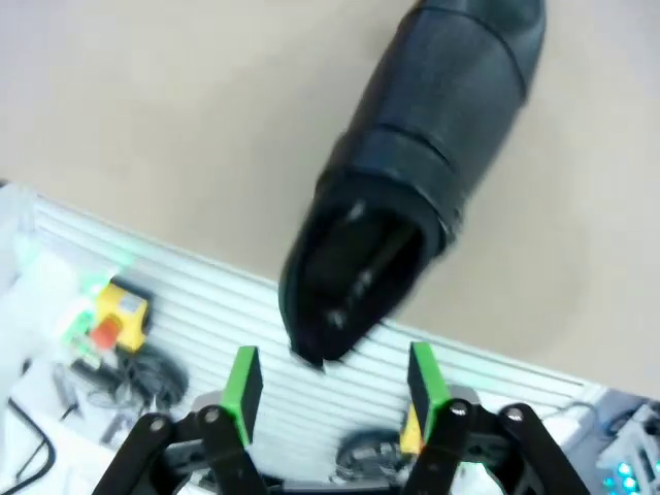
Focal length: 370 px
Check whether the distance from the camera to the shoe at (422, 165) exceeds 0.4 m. no
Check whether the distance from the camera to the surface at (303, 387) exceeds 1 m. no
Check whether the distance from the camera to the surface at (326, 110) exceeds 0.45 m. no
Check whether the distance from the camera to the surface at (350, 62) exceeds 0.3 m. no
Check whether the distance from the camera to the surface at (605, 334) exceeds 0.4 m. no
